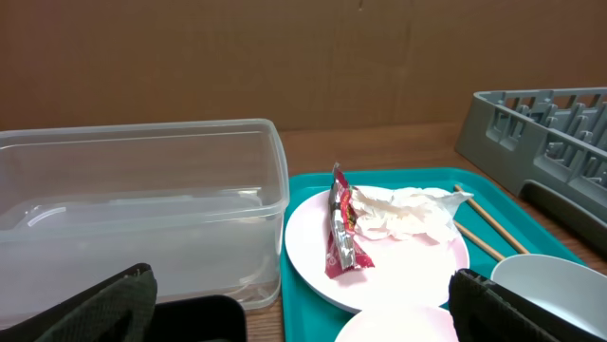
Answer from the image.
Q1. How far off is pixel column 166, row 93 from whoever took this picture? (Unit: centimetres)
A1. 54.9 centimetres.

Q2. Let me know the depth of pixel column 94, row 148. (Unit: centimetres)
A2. 36.3 centimetres.

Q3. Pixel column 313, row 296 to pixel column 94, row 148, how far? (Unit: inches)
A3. 12.0 inches.

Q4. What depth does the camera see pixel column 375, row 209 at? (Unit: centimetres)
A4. 35.2 centimetres.

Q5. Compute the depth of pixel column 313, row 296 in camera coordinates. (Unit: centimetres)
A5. 28.7 centimetres.

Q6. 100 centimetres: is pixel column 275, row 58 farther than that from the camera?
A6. No.

